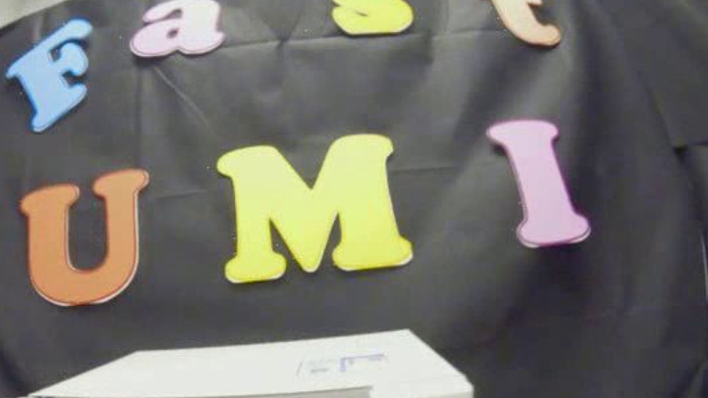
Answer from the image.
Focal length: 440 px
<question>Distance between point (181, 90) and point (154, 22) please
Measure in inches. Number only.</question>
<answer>10.8</answer>
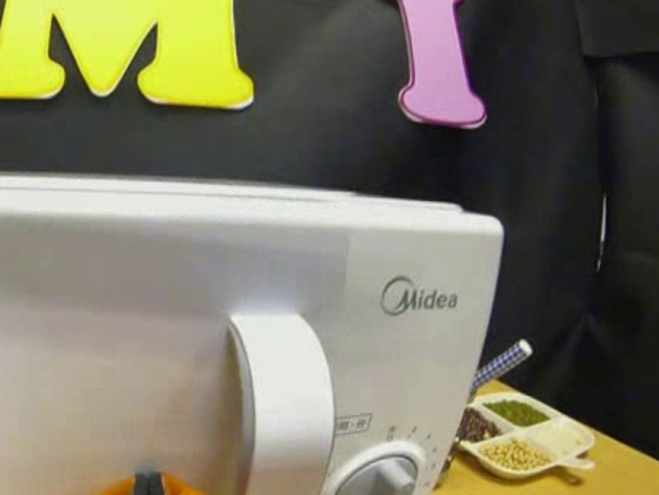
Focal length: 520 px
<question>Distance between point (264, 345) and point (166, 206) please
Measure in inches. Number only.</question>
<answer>1.9</answer>
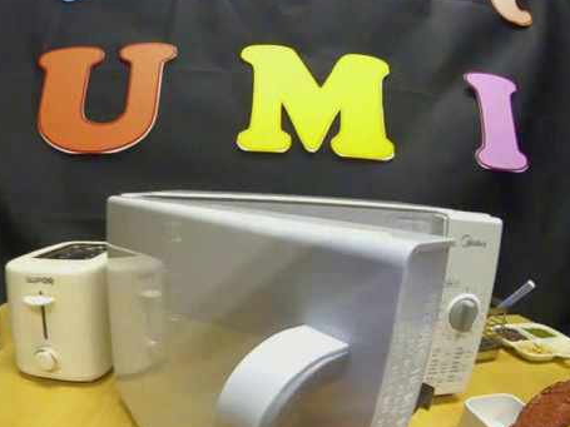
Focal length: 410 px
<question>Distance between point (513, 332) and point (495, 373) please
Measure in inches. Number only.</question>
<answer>7.5</answer>
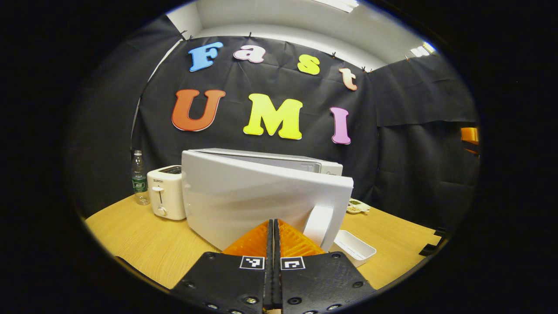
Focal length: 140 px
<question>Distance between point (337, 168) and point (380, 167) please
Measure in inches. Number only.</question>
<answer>35.5</answer>
